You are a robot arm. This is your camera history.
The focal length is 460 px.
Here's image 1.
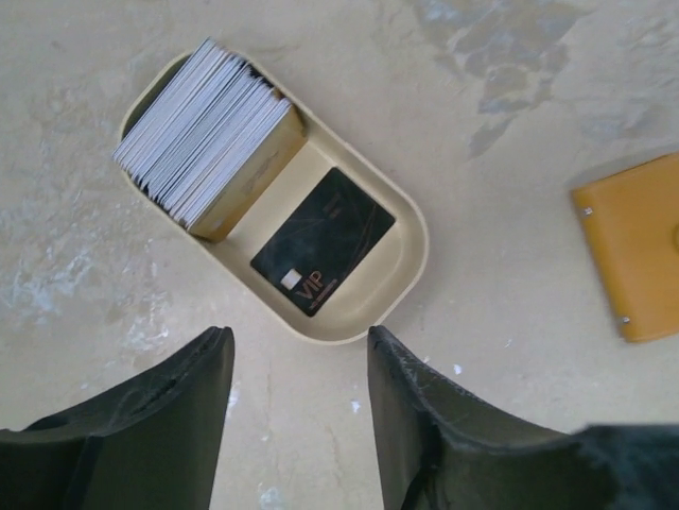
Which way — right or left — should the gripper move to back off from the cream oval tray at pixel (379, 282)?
left
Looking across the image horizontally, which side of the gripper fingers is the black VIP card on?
right
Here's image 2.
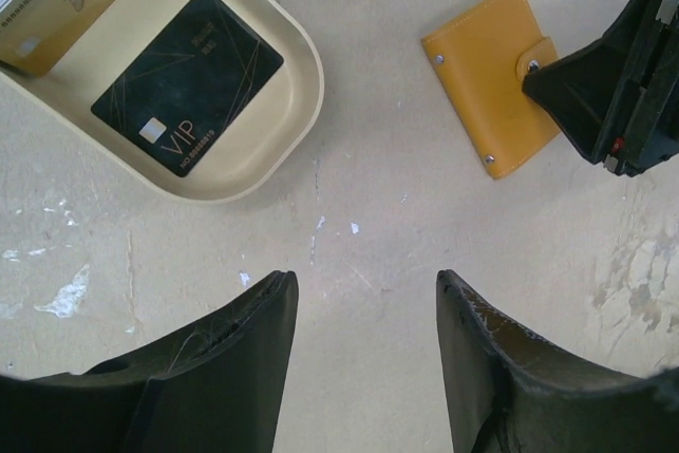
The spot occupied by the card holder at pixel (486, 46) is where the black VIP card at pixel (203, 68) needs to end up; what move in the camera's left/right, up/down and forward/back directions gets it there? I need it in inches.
right by 6.2, up by 1.1, forward by 1.8
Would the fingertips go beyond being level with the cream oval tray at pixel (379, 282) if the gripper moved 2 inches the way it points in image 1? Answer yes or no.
no
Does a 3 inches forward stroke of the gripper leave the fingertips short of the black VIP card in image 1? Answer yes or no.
yes
